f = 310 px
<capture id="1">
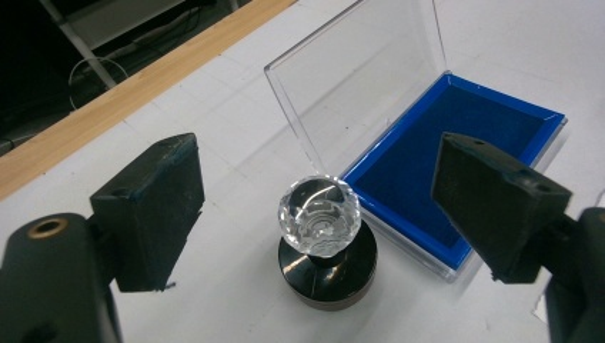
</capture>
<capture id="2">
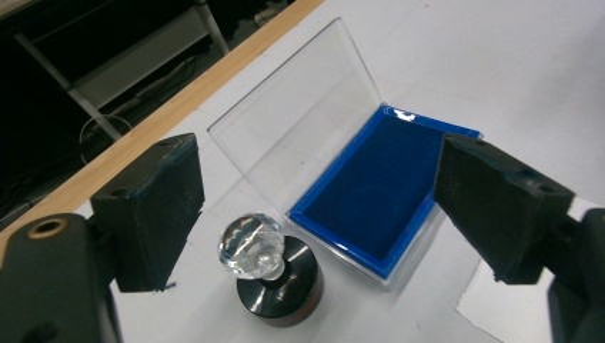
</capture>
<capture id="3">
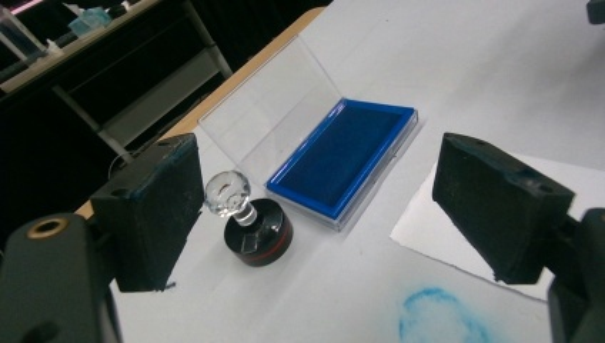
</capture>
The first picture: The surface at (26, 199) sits 25.3 cm from the camera.
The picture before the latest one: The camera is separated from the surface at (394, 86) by 31.1 cm.
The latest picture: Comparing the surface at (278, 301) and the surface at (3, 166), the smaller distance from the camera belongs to the surface at (278, 301).
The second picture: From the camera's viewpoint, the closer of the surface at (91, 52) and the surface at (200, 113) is the surface at (200, 113).
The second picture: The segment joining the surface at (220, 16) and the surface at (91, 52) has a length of 82.8 cm.
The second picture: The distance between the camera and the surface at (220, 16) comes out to 192.3 cm.
